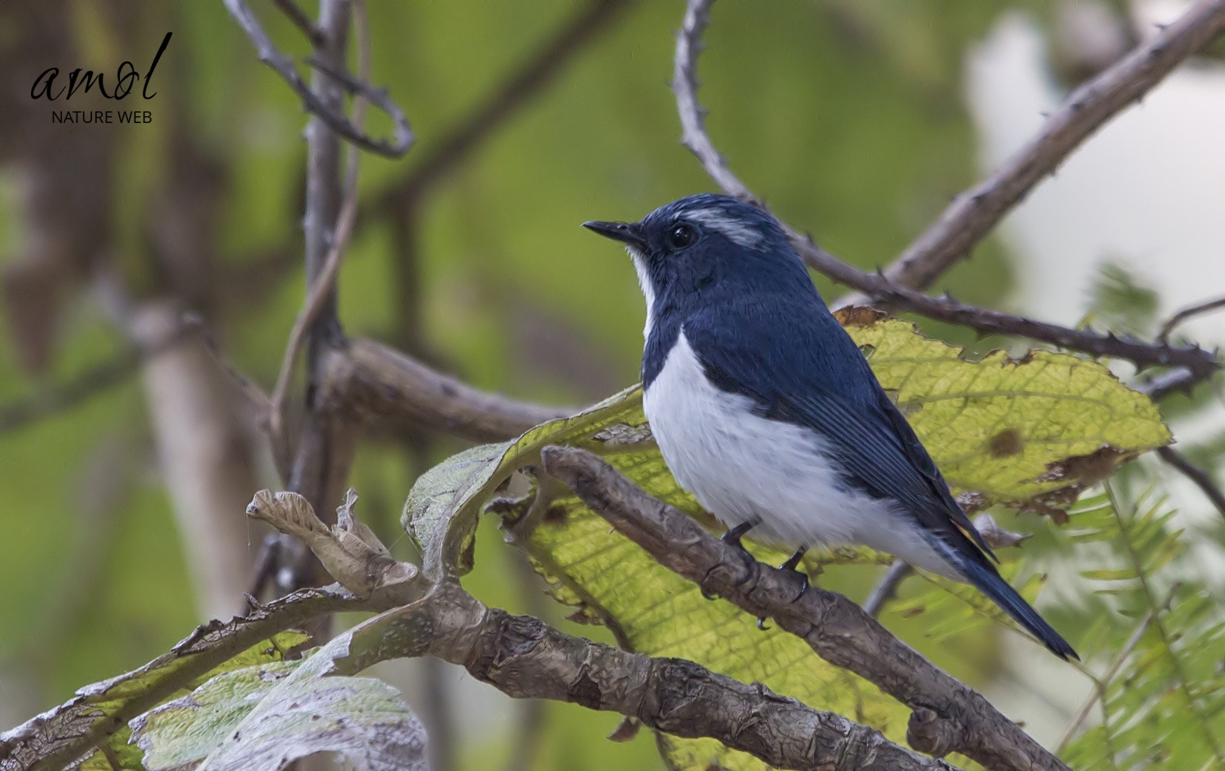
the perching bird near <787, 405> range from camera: 31 centimetres
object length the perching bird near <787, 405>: 10 centimetres
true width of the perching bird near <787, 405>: 4 centimetres
